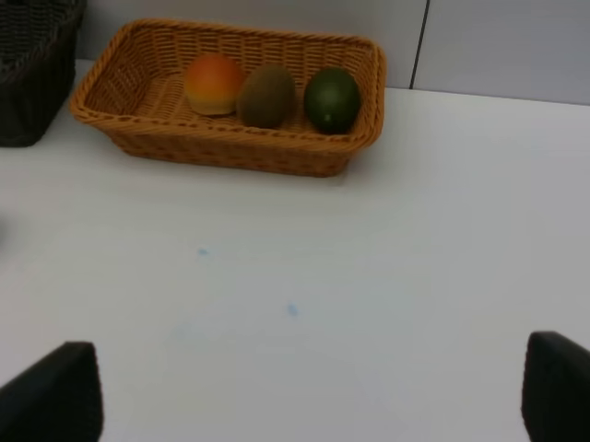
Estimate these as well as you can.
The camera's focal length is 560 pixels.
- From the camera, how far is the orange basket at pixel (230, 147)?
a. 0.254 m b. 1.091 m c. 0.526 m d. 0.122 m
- c
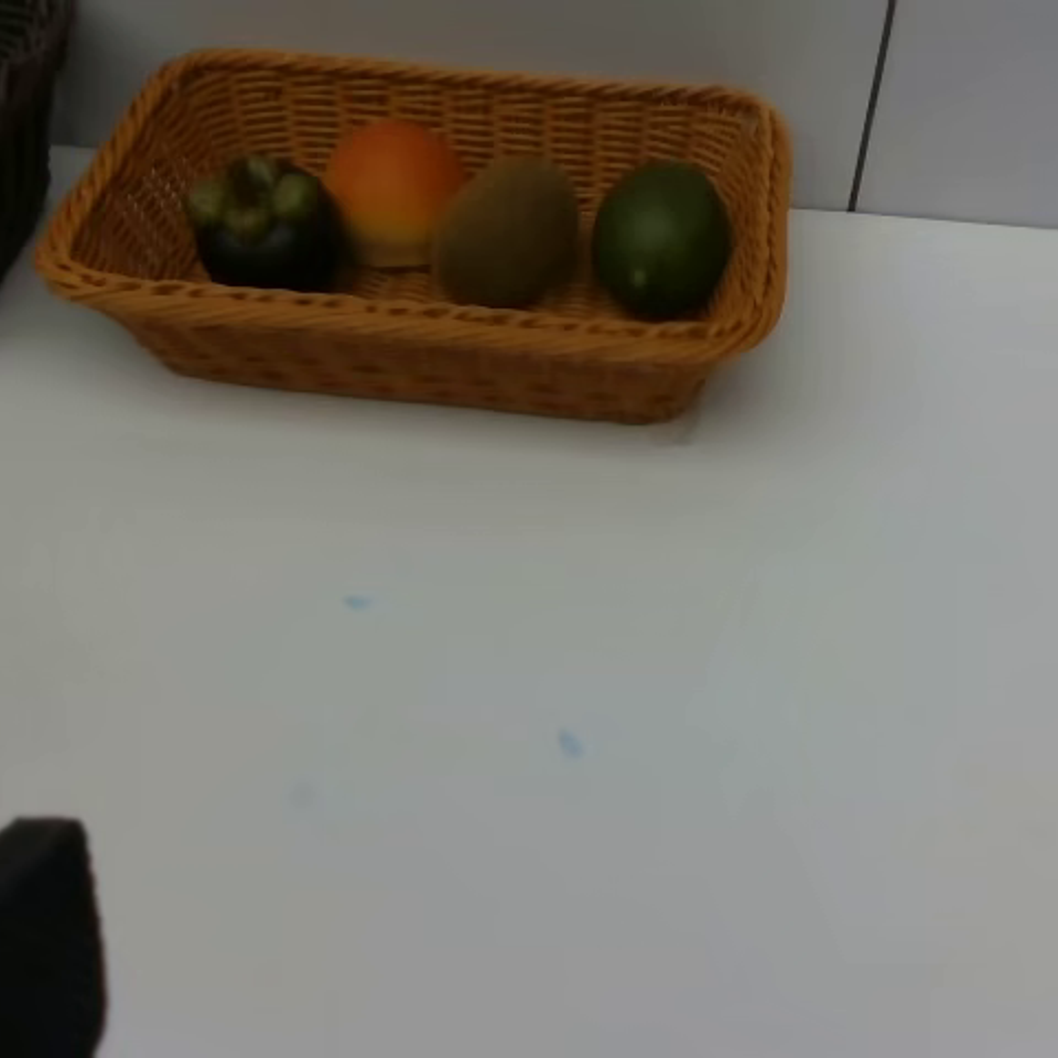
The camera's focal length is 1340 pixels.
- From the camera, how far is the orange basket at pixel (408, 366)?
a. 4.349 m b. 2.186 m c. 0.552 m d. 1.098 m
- c
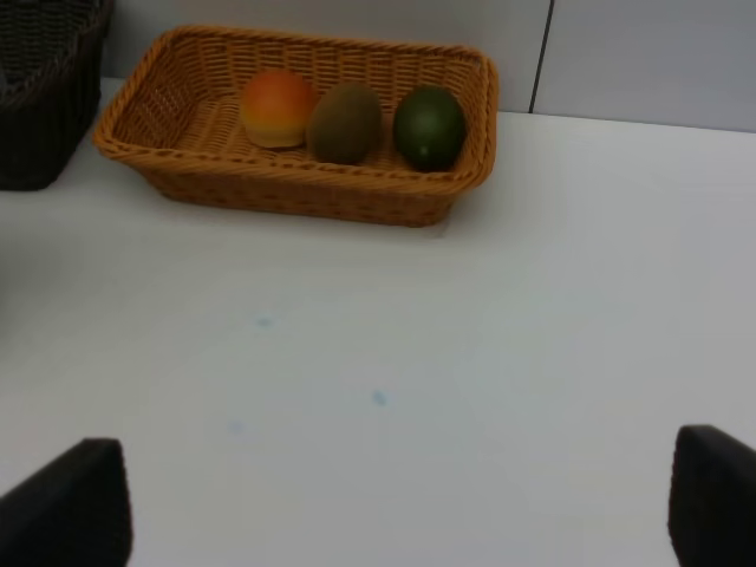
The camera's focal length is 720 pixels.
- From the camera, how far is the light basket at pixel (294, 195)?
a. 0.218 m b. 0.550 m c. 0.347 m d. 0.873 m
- b
